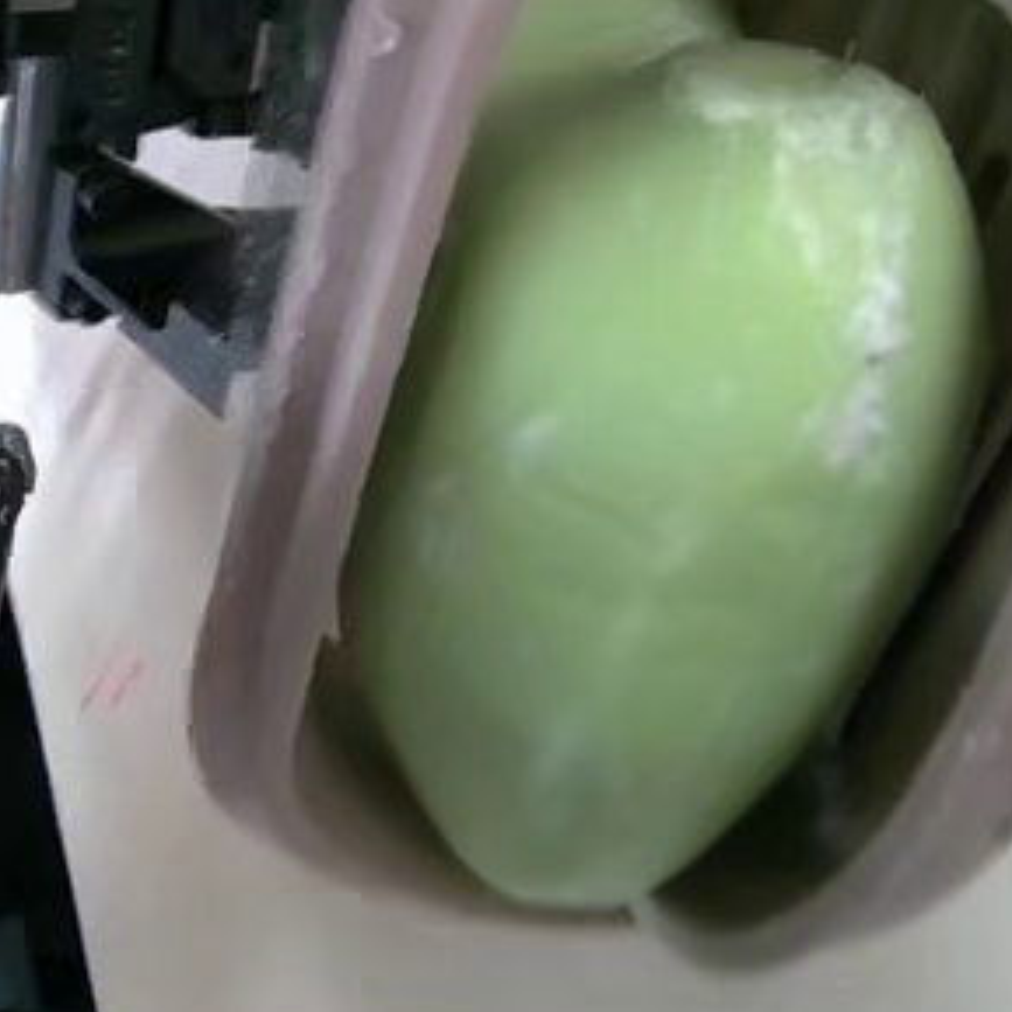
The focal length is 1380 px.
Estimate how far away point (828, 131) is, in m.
0.06
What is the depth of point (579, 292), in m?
0.06
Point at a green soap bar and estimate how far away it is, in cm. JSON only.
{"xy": [684, 425], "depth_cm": 5.9}
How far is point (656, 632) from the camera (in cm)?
6.0
